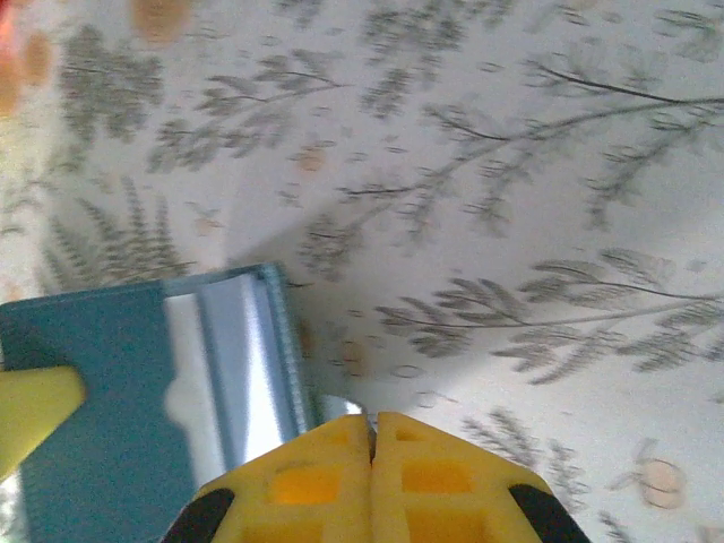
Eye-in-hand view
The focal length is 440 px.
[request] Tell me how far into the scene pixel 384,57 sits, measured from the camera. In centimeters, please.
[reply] 14.6 cm
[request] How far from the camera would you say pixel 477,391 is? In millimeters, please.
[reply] 141 mm
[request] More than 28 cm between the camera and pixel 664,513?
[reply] no
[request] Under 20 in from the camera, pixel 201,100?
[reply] yes
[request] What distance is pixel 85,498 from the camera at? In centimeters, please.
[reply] 16.5 cm
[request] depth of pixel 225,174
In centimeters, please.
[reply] 18.5 cm
